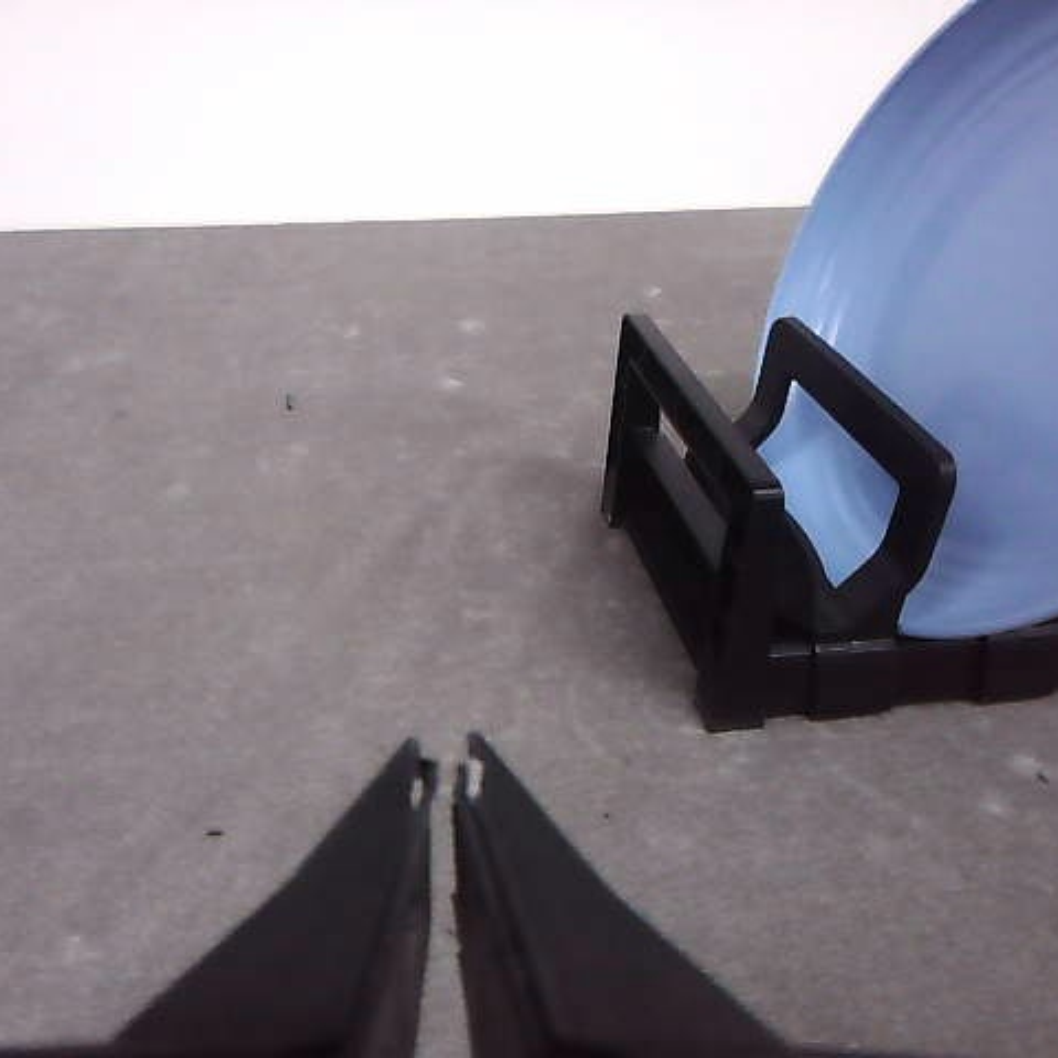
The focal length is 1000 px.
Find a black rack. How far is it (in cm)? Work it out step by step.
Location: (783, 640)
Endpoints: (839, 353), (877, 710)
Span in pixels = √((877 − 839)² + (710 − 353)²) = 359 px
Actual span ≈ 10.6 cm
Distance from the camera = focal length × actual span ÷ span in pixels = 1000 × 10.6 ÷ 359 = 29.5 cm
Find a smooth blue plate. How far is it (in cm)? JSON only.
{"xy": [955, 252], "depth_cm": 32.8}
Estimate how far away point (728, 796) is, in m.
0.263
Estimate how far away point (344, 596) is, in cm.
33.9
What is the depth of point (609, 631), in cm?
32.1
